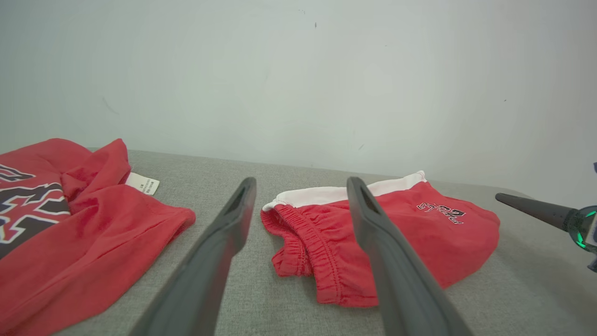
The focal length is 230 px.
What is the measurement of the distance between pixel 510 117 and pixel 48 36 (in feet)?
3.46

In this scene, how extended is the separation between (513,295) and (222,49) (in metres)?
0.54

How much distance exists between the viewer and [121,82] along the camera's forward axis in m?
0.43

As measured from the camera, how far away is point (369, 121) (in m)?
0.55

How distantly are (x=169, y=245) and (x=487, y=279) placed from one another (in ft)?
1.02

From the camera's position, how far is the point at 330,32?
0.45 m

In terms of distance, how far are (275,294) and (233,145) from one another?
1.273ft

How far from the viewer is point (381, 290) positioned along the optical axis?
0.07 m

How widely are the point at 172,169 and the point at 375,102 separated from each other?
0.44 m

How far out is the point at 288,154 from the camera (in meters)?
0.55

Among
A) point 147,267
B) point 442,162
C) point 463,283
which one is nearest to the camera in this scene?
point 147,267

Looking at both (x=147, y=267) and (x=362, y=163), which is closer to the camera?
(x=147, y=267)

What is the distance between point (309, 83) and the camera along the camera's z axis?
0.48 m

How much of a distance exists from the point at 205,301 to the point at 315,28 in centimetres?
48.7

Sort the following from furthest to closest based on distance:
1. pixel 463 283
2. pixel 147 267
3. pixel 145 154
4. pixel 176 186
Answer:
pixel 145 154, pixel 176 186, pixel 463 283, pixel 147 267

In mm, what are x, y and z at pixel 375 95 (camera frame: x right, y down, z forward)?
(177, -147, 520)

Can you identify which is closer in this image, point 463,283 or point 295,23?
point 463,283

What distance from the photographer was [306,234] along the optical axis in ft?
0.62

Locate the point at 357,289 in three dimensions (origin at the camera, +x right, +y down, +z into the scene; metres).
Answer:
(0.042, 0.091, 0.159)

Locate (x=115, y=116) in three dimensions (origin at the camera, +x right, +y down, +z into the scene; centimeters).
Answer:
(-36.3, -8.8, 44.7)

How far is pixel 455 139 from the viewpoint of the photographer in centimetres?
60.8

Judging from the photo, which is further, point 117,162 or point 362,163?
point 362,163

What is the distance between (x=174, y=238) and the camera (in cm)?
19.7
